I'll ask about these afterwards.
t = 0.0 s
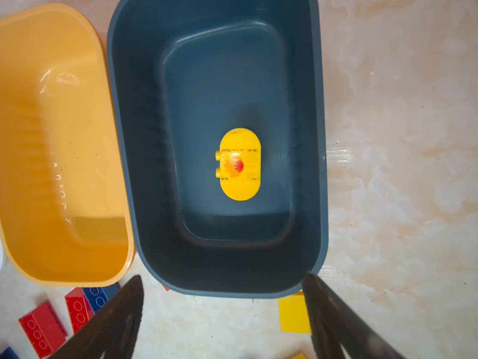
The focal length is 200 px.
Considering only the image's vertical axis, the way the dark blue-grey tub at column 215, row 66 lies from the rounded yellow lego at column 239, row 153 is up.
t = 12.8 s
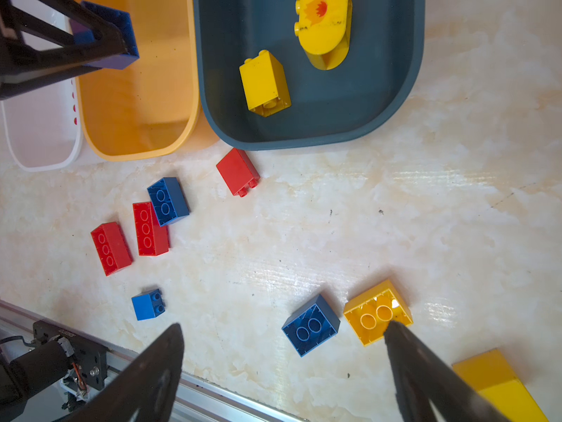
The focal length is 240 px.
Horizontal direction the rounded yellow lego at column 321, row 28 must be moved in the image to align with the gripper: left.
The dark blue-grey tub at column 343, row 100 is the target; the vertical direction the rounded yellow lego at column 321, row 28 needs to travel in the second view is down.
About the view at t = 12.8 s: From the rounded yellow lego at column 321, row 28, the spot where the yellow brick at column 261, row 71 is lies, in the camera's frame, 5.0 centimeters to the left, 1.9 centimeters down and 2.3 centimeters forward.
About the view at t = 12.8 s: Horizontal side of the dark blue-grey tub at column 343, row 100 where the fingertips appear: left
